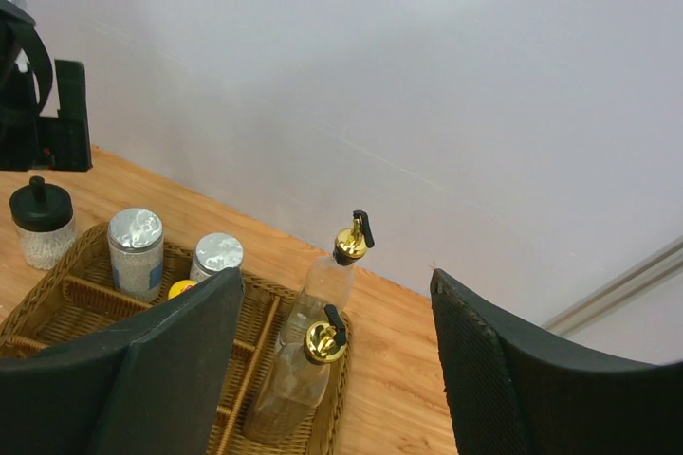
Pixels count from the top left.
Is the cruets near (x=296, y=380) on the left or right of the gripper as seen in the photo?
left

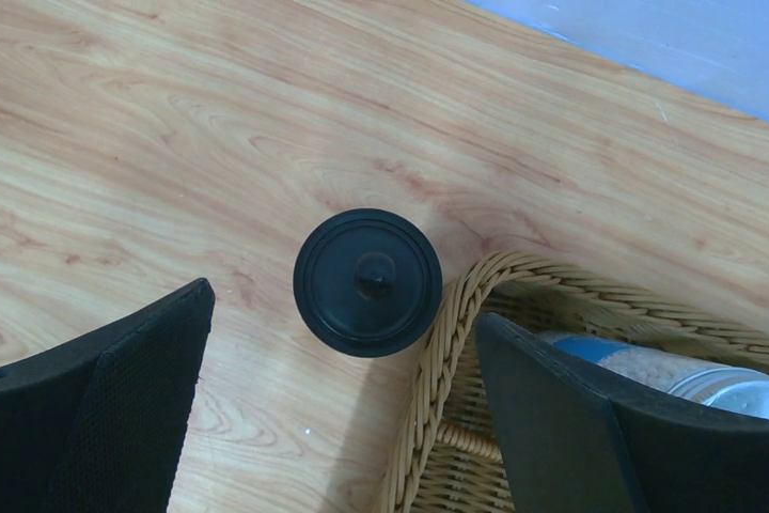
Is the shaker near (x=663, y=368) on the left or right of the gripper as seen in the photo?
right

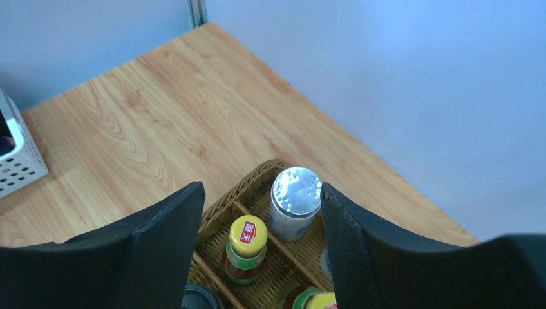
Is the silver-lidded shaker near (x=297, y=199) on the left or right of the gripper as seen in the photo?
right

